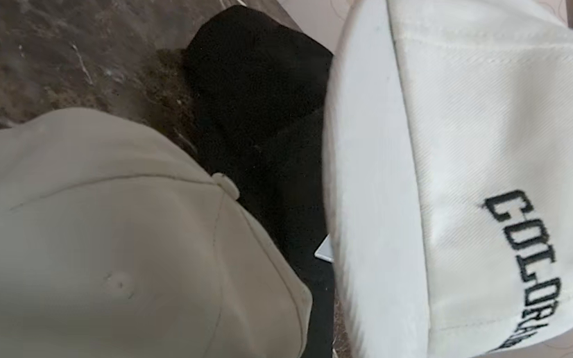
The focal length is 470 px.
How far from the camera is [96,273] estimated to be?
15.9 centimetres

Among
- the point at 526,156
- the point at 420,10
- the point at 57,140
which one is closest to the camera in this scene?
the point at 420,10

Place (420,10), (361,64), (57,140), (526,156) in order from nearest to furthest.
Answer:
(361,64)
(420,10)
(526,156)
(57,140)

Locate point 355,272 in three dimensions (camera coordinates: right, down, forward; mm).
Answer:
(12, 15, 78)

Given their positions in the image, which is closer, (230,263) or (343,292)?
(343,292)

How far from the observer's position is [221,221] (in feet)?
0.68

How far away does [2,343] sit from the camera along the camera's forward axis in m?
0.15

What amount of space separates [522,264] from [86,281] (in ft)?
0.47

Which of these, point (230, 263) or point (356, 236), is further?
point (230, 263)

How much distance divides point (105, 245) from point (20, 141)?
0.140ft

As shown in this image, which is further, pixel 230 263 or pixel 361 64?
pixel 230 263

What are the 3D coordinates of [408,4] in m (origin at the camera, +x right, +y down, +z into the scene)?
(0.034, -0.044, 0.124)

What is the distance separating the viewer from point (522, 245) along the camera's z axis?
151mm

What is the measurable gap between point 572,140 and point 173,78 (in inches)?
12.24

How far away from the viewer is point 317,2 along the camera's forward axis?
0.72 meters

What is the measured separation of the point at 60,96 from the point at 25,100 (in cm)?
2.2

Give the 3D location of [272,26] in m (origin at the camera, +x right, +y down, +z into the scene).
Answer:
(-0.007, -0.119, 0.408)

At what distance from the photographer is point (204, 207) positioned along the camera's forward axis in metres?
0.20

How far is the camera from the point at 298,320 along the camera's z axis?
0.23 m

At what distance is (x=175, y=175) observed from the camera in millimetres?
194

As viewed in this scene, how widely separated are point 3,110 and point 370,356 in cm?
24.9

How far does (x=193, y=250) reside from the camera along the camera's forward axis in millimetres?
181

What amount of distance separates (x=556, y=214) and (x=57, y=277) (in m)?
0.16
